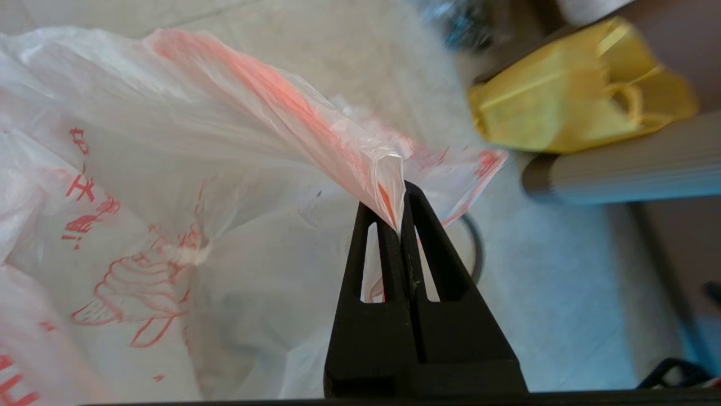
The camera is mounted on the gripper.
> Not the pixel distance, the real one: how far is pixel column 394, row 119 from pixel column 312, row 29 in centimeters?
28.4
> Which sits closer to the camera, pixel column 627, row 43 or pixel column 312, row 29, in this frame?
pixel column 627, row 43
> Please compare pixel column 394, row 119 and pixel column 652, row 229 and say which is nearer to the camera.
pixel column 394, row 119
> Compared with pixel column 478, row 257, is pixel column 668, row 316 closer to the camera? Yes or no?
No.
